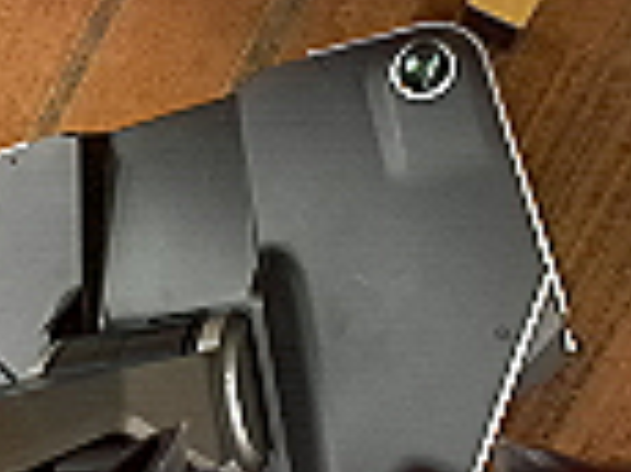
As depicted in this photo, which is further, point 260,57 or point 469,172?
point 260,57

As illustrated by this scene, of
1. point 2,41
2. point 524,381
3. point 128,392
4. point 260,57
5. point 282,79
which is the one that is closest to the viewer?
point 128,392

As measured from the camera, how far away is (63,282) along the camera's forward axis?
19.40 inches

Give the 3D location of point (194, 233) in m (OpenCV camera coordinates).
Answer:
(-0.123, -0.003, 0.495)

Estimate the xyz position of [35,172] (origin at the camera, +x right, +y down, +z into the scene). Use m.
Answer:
(-0.311, -0.070, 0.530)

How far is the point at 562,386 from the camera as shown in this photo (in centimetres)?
62.9

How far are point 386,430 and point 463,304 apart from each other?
114 mm

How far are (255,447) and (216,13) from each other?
685mm

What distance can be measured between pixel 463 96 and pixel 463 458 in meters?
0.29

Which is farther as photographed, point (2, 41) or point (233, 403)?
point (2, 41)

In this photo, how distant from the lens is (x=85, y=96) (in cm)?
82.7

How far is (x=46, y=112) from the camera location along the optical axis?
2.768ft

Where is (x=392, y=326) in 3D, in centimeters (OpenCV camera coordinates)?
(6.0, 7.2, 40.1)

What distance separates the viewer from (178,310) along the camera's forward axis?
18.79 inches

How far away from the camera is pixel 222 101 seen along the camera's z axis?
52.2 cm

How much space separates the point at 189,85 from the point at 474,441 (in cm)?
65.2

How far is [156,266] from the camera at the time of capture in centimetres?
50.0

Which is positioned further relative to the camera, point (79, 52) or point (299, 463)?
point (79, 52)

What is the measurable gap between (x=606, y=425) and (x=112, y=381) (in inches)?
23.27

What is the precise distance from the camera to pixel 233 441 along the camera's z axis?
0.33 metres

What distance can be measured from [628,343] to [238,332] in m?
0.51

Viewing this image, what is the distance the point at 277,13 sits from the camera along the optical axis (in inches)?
30.26

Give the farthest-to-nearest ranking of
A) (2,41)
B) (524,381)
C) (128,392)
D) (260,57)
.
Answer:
1. (2,41)
2. (260,57)
3. (524,381)
4. (128,392)
